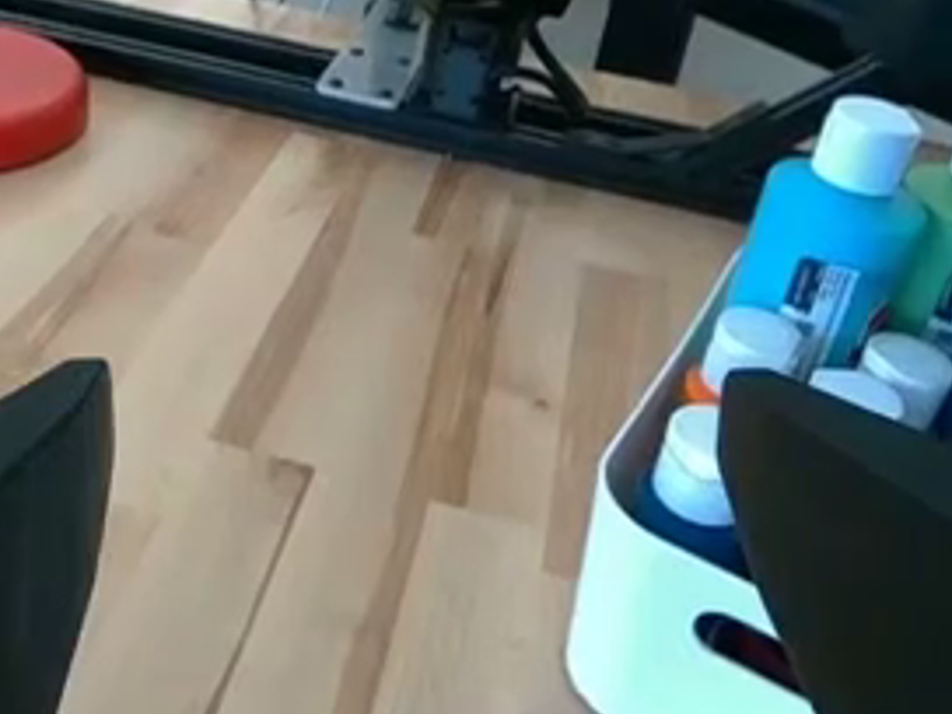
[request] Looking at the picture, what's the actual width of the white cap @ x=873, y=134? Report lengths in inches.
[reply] About 1.0 in.
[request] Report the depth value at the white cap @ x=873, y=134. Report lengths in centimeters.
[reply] About 34.1 cm.
